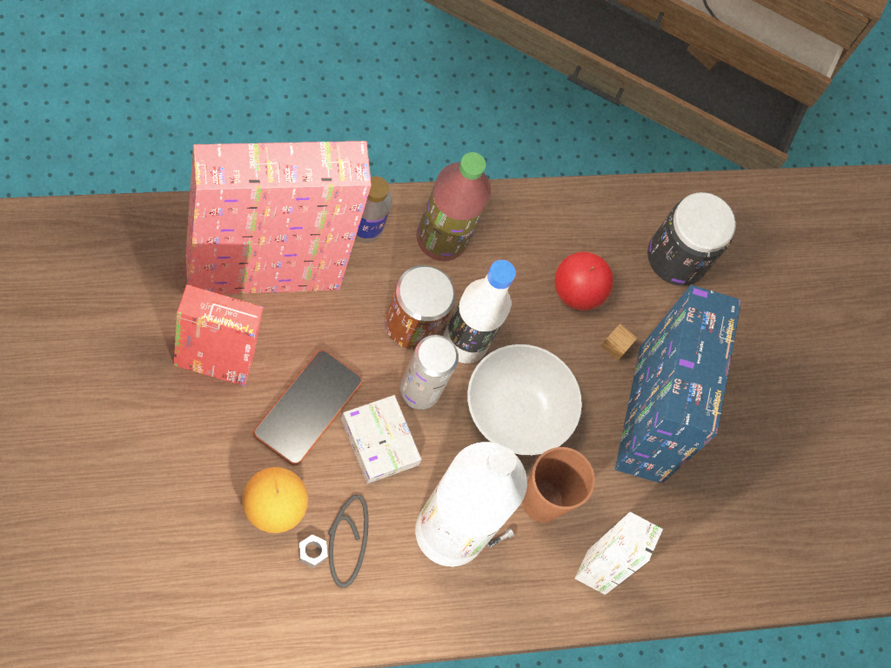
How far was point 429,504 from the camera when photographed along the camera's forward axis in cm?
190.7

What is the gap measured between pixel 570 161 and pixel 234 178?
158.5 centimetres

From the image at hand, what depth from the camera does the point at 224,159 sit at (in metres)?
1.79

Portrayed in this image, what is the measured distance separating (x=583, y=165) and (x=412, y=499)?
1.42 meters

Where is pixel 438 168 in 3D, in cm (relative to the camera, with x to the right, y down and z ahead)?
(-1.3, -32.8, 322.4)

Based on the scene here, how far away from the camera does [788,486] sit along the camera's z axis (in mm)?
2106

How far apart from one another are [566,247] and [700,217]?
19.1cm

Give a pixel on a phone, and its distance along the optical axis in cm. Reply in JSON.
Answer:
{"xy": [308, 407], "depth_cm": 202.2}

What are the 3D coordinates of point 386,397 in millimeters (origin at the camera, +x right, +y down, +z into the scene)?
(-73, 79, 2023)

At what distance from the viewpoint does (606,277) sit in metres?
2.10

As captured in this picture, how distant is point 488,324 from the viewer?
1962mm

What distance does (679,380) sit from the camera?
1894mm

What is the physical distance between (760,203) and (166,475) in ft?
2.93

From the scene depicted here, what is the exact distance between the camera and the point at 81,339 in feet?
6.59

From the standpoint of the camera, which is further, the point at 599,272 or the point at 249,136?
the point at 249,136

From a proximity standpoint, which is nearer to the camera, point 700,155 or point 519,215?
point 519,215

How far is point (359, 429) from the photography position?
2.00 m

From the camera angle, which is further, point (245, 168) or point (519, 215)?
point (519, 215)
